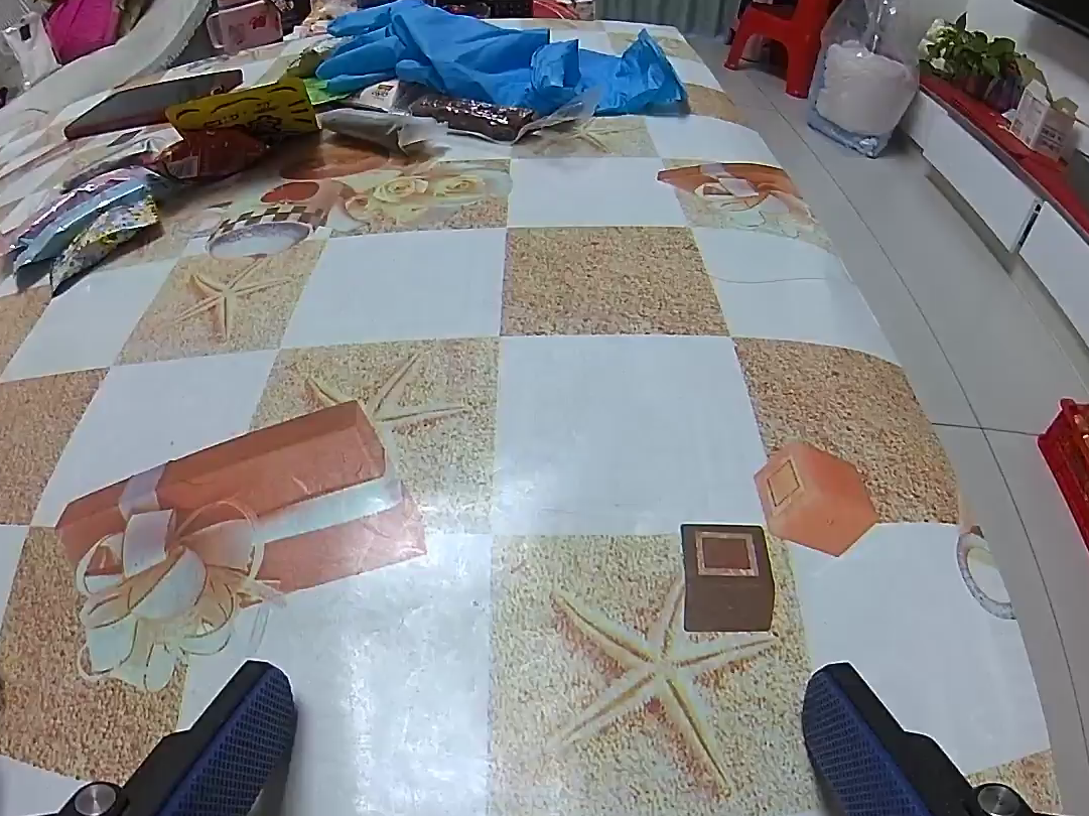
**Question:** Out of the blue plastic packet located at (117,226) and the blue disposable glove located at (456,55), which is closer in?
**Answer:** blue plastic packet

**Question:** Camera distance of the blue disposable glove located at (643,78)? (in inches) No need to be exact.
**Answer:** 11

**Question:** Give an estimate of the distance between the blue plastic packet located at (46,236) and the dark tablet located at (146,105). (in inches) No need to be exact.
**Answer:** 9

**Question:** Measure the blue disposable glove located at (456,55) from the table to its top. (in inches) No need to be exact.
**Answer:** 2

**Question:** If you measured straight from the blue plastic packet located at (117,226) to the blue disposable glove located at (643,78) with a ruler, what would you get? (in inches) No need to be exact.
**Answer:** 11

